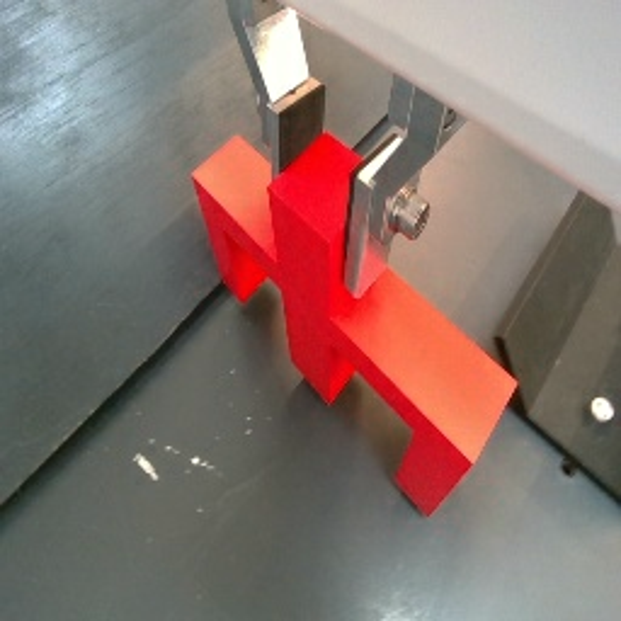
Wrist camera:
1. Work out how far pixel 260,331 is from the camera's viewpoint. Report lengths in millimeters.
241 mm
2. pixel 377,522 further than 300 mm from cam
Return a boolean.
False
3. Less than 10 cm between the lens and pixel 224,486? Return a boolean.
False
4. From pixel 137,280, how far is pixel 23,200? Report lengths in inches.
2.5 in
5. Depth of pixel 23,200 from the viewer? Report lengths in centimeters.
20.1 cm
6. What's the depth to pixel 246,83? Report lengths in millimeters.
256 mm
